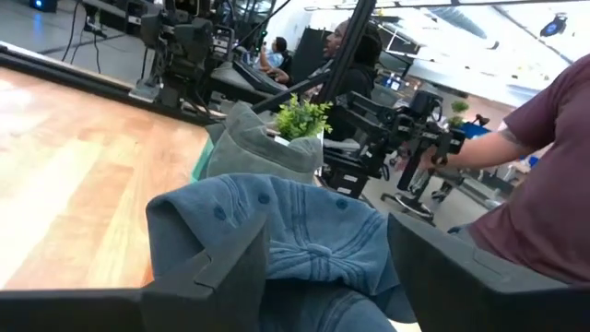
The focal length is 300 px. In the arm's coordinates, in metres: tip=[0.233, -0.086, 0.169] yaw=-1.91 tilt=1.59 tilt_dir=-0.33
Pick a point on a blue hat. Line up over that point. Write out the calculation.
Blue hat: at (326, 229)
Spot straight below the gripper: below the picture
Gap right in the picture ~ 0.039 m
Gap up in the picture ~ 0.115 m
Picture right, in the arm's axes = (cos(yaw), sin(yaw)) = (cos(-1.91), sin(-1.91)) = (-0.333, -0.943)
Picture up, in the arm's axes = (-sin(yaw), cos(yaw)) = (0.943, -0.333)
Move = gap right * picture right + gap up * picture up = 0.039 * (-0.333, -0.943) + 0.115 * (0.943, -0.333) = (0.095, -0.075) m
Goal = tip + move = (0.233, -0.086) + (0.095, -0.075) = (0.328, -0.161) m
Length of the move = sqrt(0.095**2 + (-0.075)**2) = 0.121 m
Lined up before moving (within 0.02 m)? 0.121 >= 0.02, so no
